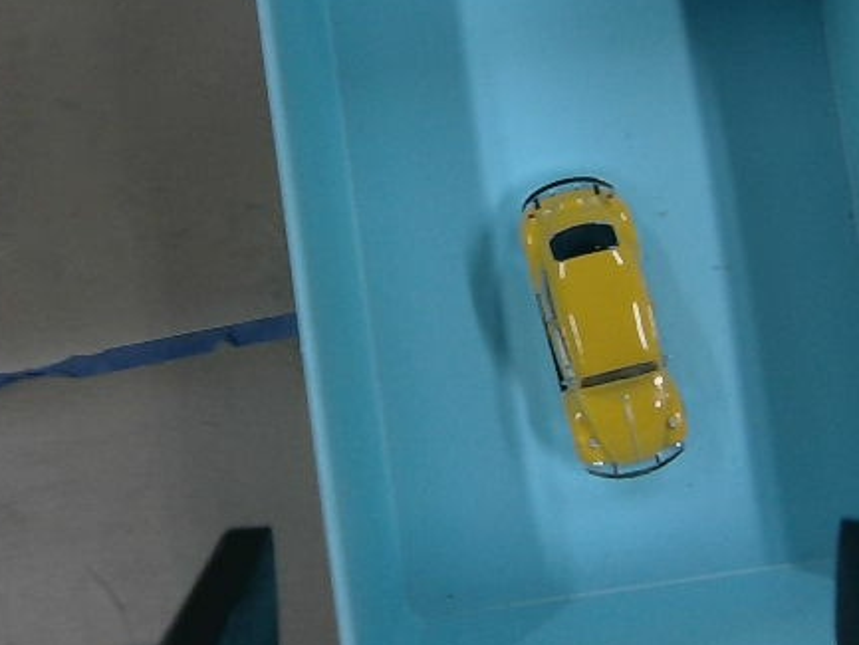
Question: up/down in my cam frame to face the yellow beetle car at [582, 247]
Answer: Up.

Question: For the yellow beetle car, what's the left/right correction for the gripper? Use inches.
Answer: Right: 1.1 in.

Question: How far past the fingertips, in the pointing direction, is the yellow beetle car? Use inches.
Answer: About 8.2 in.

